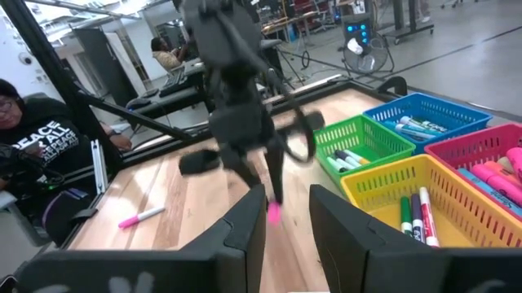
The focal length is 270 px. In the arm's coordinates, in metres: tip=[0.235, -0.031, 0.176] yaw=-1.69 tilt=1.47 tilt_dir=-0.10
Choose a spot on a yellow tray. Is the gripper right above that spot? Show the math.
Yellow tray: at (391, 183)
Where the gripper would land: below the picture
Gap right in the picture ≈ 0.119 m
Gap up in the picture ≈ 0.187 m
Picture right, in the arm's axes = (cos(yaw), sin(yaw)) = (cos(-1.69), sin(-1.69)) = (-0.119, -0.993)
Picture up, in the arm's axes = (-sin(yaw), cos(yaw)) = (0.993, -0.119)
Move = gap right × picture right + gap up × picture up = 0.119 × (-0.119, -0.993) + 0.187 × (0.993, -0.119) = (0.172, -0.140) m
New position = tip + move = (0.235, -0.031) + (0.172, -0.140) = (0.407, -0.171) m
Length of the move = √(0.172² + (-0.140)²) = 0.222 m
Lined up (within 0.02 m)? 0.222 ≥ 0.02, so no
